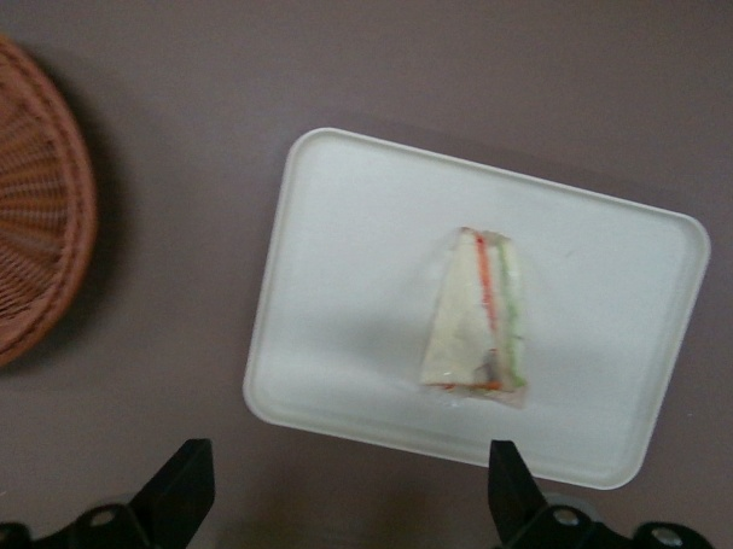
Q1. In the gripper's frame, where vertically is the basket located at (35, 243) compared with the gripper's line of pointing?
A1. Approximately 5.8 centimeters up.

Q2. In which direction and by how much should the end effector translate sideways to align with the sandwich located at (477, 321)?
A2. Something like 9.3 centimeters right.

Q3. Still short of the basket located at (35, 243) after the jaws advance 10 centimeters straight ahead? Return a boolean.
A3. true

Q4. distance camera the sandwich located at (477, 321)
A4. About 42.3 centimeters.

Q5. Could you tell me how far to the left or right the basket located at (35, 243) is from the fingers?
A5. 28.6 centimeters left.

